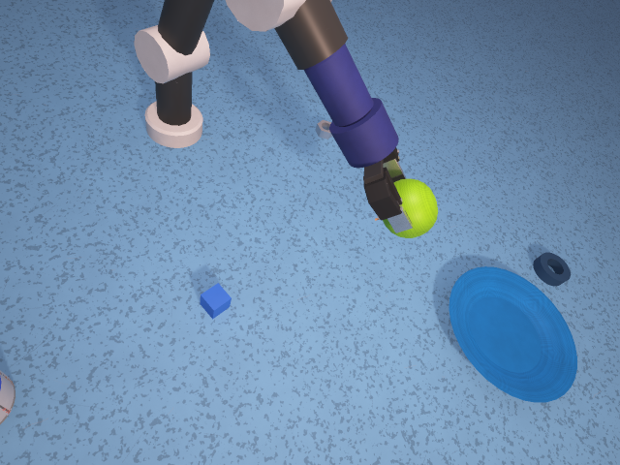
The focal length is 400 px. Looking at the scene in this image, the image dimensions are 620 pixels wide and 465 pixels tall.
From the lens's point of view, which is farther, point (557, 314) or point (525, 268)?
point (525, 268)

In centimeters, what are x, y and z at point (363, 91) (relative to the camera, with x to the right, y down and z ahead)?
(5.1, -13.3, 37.8)

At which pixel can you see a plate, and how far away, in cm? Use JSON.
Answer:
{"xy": [512, 334], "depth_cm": 62.3}

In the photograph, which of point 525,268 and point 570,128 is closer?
point 525,268

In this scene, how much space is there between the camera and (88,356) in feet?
1.504

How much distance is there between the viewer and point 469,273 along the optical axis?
0.646 meters

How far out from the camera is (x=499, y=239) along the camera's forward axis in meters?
0.742

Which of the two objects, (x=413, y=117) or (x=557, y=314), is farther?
(x=413, y=117)

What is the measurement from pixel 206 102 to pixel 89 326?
1.490 ft

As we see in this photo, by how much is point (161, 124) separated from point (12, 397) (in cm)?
41.9

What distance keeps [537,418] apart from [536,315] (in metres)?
0.164

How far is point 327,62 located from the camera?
353mm

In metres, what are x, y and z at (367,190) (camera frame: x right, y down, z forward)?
(0.057, -0.042, 0.394)

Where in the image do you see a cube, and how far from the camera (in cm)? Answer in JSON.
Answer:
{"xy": [215, 300], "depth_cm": 50.6}

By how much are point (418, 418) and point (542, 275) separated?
36.9cm

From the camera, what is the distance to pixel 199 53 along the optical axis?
0.566 metres

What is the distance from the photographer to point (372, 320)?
0.579 metres

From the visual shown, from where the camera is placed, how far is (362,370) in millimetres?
532

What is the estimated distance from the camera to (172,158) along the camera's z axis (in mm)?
653
